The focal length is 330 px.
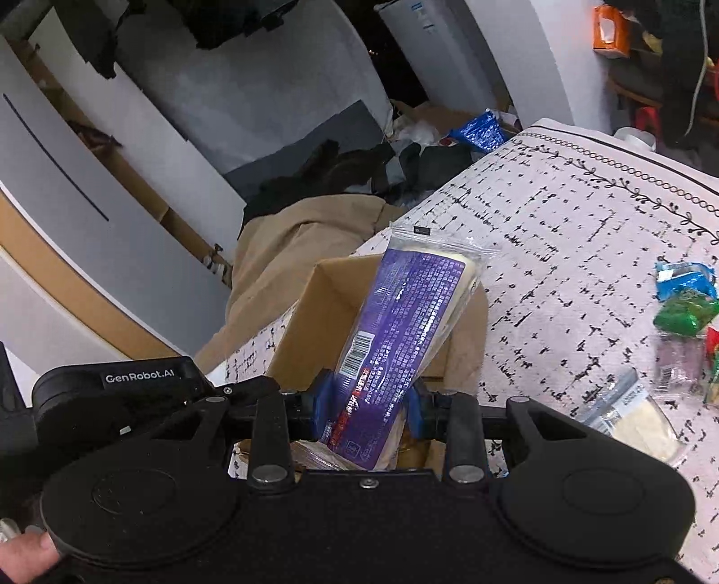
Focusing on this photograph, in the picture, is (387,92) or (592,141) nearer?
(592,141)

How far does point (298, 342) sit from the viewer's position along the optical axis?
0.293 metres

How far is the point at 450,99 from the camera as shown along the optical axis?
124.8 cm

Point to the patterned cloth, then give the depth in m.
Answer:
[584,233], 0.289 m

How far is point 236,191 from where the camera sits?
1592mm

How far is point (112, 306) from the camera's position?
740mm

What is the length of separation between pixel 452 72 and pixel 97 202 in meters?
1.409

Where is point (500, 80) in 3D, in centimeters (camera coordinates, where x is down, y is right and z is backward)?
(-82.0, 50.1, -101.0)

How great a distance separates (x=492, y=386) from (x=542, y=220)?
19.6 cm

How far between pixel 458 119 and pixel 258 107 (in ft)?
3.265

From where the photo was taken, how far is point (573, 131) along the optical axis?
1.228 feet

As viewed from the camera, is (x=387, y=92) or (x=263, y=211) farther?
(x=387, y=92)

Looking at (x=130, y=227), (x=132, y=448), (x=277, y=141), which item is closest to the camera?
(x=132, y=448)

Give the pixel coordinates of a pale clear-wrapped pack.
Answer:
[638,418]

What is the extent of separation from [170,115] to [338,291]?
64.40 inches

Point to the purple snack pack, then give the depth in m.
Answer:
(404, 332), 0.127 m

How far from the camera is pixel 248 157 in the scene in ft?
5.250

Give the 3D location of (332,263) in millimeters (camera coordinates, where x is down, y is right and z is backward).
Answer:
(-31, -35, -318)

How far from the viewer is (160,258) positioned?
43.63 inches

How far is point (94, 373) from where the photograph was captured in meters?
0.090
